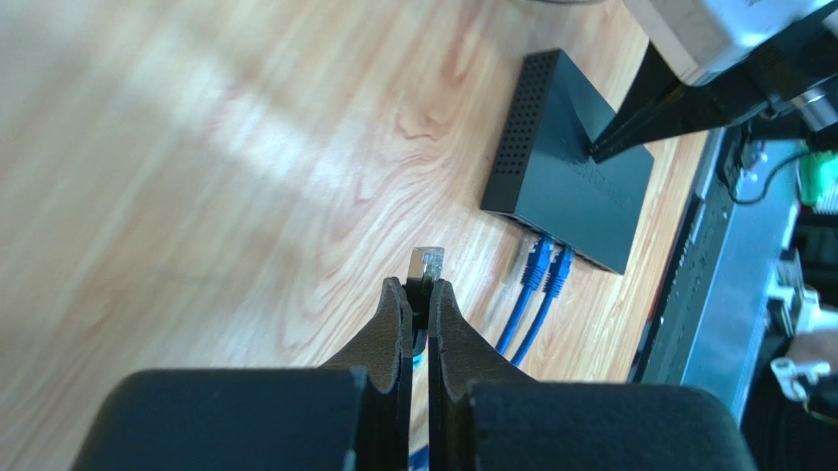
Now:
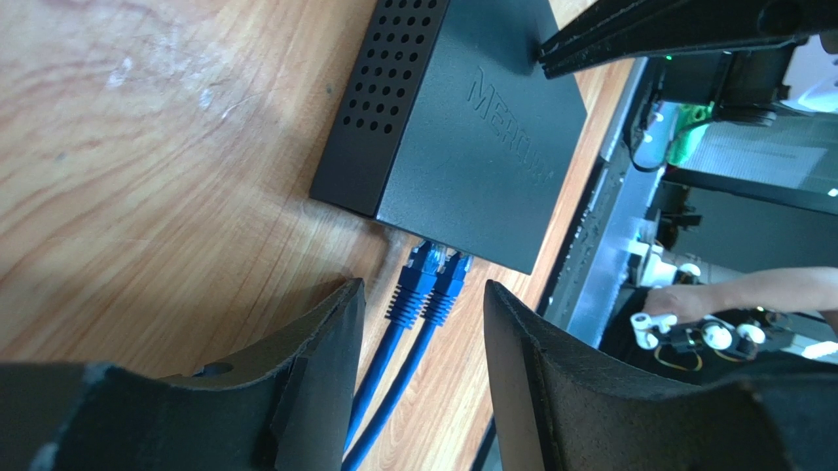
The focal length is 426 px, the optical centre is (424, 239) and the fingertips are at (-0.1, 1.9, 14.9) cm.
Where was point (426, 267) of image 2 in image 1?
[543, 251]
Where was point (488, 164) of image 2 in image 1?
[576, 190]
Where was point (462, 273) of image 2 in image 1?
[568, 262]
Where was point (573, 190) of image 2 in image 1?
[666, 222]
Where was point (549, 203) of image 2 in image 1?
[630, 222]
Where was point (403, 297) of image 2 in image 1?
[530, 269]
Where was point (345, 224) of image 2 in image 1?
[497, 226]
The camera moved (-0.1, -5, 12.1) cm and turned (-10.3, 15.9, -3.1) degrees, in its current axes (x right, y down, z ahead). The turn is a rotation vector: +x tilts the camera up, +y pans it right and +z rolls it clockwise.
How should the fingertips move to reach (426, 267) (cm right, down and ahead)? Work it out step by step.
Match in image 1: (543, 251)
Lens distortion: small
Corrected for the turn = (543, 251) rotated by (10.3, -15.9, 3.1) degrees = (423, 178)
Shift in y = 178 - 267 = -89 px
Pixels from centre = 178 - 239 = -61 px
Depth = (focal length × move down - pixels from centre × move ahead) / shift = (426 × (-5) - (-61) × 12.1) / (-89) = (-2130 - (-738.1)) / (-89) = -1391.9 / (-89) = 15.6 cm
Right of the camera = (x - centre x) × depth / focal length = (426 - 424) × 15.6 / 426 = 0.1 cm
Down from the camera = (y - centre y) × depth / focal length = (267 - 239) × 15.6 / 426 = 1.0 cm
From the fingertips = (right, down, depth) - fingertips = (0.1, 1.0, 15.6) - (-0.1, 1.9, 14.9) = (0.2, -0.9, 0.7) cm
Between the fingers? maybe
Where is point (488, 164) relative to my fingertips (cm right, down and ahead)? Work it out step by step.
Match in image 1: (576, 190)
Lens distortion: small
Corrected for the turn = (576, 190) rotated by (10.3, -15.9, 3.1) degrees = (459, 120)
Shift in y = 120 - 164 = -44 px
Pixels from centre = 120 - 239 = -119 px
Depth = (focal length × move down - pixels from centre × move ahead) / shift = (426 × (-5) - (-119) × 12.1) / (-44) = (-2130 - (-1439.9)) / (-44) = -690.1 / (-44) = 15.7 cm
Right of the camera = (x - centre x) × depth / focal length = (488 - 424) × 15.7 / 426 = 2.4 cm
Down from the camera = (y - centre y) × depth / focal length = (164 - 239) × 15.7 / 426 = -2.8 cm
From the fingertips = (right, down, depth) - fingertips = (2.4, -2.8, 15.7) - (-0.1, 1.9, 14.9) = (2.5, -4.7, 0.8) cm
Between the fingers? no
